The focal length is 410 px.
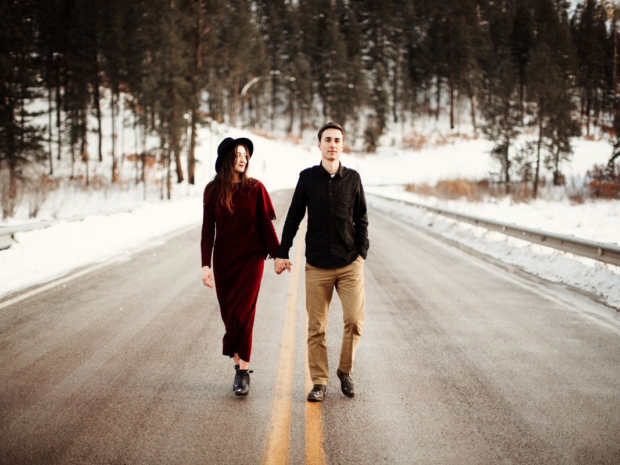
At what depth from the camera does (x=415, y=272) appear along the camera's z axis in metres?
8.45

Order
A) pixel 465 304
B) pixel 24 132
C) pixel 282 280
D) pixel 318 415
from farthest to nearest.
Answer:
pixel 24 132, pixel 282 280, pixel 465 304, pixel 318 415

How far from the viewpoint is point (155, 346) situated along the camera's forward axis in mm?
4544

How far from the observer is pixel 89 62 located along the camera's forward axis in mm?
33787

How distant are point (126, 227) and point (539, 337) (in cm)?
1162

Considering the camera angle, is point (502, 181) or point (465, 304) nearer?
point (465, 304)

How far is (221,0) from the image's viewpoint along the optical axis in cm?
2873

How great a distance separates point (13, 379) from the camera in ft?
12.3

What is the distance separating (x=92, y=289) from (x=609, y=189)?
33542mm

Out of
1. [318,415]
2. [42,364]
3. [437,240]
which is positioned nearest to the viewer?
[318,415]

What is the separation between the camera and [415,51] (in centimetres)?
7568

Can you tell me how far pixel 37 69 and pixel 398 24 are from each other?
6649 centimetres

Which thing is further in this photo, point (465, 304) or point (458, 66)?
point (458, 66)

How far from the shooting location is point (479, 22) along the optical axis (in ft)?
242

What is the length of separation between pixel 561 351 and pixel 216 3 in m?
31.1

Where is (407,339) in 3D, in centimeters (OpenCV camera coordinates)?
(114, 125, 479)

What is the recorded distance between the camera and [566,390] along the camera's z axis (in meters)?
3.60

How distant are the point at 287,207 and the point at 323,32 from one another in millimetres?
65712

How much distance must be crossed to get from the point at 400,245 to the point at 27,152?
23674 millimetres

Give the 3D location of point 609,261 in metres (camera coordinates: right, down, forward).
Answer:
(5.20, 0.51, 7.06)

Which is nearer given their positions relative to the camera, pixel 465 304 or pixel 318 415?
pixel 318 415

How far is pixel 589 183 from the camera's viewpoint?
32174mm

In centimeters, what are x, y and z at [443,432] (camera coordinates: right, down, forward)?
(96, 145, 296)
